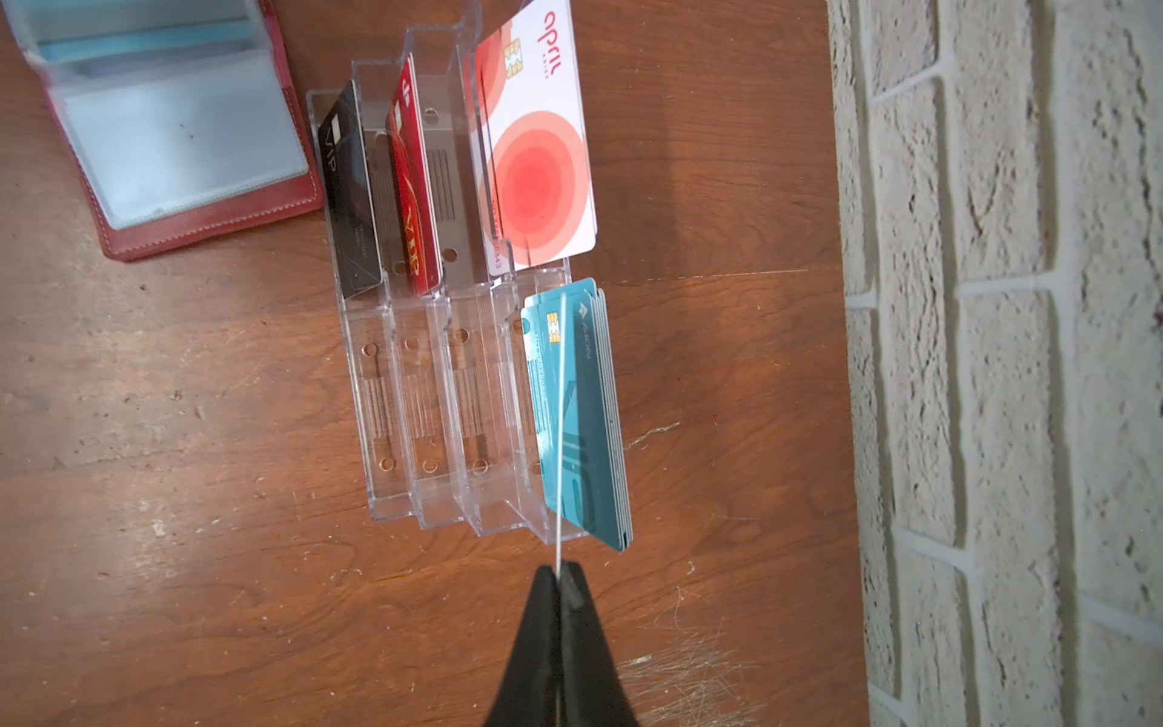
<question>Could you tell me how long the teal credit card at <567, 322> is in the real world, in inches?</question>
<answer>3.3 in.</answer>
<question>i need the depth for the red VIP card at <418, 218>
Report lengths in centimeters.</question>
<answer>The red VIP card at <418, 218> sits about 18.4 cm away.</answer>
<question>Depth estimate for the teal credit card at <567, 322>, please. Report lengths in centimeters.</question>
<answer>Around 14.7 cm.</answer>
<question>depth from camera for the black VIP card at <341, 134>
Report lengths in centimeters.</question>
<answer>It's about 20.1 cm away.</answer>
